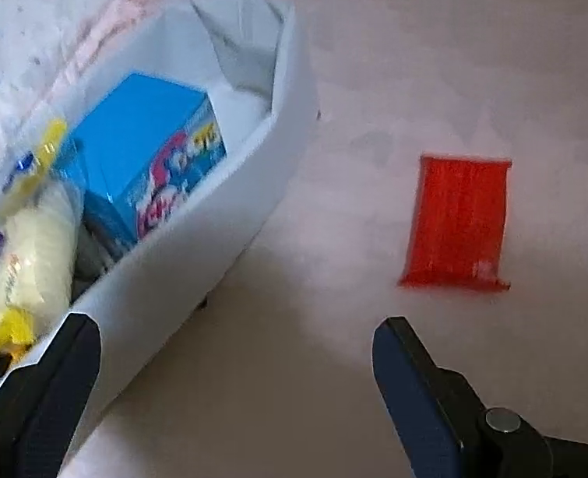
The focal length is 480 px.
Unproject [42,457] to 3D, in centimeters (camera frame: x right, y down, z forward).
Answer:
(-4.4, 4.1, 7.2)

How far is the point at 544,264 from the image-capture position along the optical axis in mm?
265

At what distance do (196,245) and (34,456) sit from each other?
15.6cm

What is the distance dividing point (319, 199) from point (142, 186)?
126mm

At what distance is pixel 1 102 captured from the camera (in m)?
0.374

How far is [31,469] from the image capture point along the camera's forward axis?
67 millimetres

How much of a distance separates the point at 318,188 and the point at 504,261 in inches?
5.13

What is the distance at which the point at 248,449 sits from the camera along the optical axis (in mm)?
232

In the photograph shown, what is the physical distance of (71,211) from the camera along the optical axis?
201 millimetres

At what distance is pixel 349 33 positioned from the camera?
0.410 metres

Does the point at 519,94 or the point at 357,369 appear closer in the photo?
the point at 357,369

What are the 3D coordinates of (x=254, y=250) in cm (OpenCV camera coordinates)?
(-2.5, 0.7, 29.8)

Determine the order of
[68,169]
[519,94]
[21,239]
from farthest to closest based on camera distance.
[519,94], [68,169], [21,239]

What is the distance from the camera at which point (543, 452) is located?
0.227 feet

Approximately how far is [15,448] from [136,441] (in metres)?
0.194

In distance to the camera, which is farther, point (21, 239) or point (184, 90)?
point (184, 90)

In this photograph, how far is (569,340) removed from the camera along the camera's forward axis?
0.777 ft
